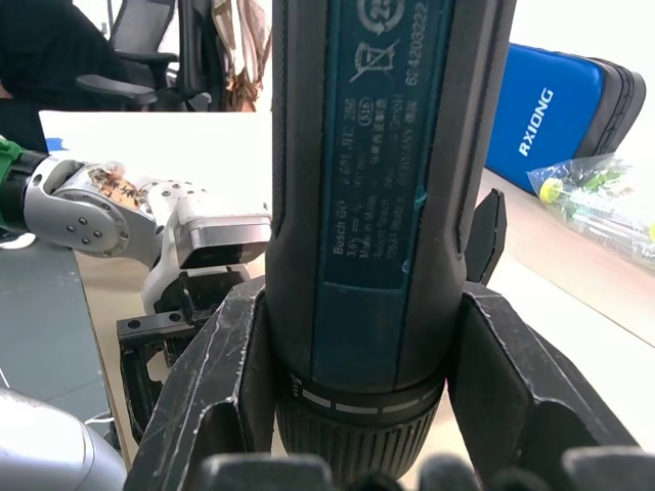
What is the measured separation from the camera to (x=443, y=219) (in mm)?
62

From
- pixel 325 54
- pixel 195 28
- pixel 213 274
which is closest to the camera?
pixel 325 54

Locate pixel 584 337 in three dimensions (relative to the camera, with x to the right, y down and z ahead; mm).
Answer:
(219, 80, 340)

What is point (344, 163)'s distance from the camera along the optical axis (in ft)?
0.195

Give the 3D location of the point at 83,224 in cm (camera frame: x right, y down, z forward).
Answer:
(-15.8, -1.2, 25.4)

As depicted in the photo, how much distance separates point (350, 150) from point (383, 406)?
4.6cm

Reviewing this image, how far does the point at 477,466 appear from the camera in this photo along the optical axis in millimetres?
69

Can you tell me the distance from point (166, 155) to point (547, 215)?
52.0cm

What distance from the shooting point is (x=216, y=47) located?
1031 mm

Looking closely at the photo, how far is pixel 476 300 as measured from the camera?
0.074 metres

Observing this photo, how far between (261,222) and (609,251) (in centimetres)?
48.5

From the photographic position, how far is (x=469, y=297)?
7.5 cm

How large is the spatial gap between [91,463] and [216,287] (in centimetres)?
30.7

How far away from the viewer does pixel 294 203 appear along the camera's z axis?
6.3 centimetres

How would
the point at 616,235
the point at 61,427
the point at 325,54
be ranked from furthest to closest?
1. the point at 616,235
2. the point at 61,427
3. the point at 325,54

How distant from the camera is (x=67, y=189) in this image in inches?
9.69

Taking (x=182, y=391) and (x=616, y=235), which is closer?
(x=182, y=391)

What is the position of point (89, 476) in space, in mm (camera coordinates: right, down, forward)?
(-232, 225, 382)

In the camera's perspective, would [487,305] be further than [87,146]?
No

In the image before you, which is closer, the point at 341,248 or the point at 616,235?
the point at 341,248

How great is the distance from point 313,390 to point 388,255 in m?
0.030

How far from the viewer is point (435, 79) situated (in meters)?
0.056
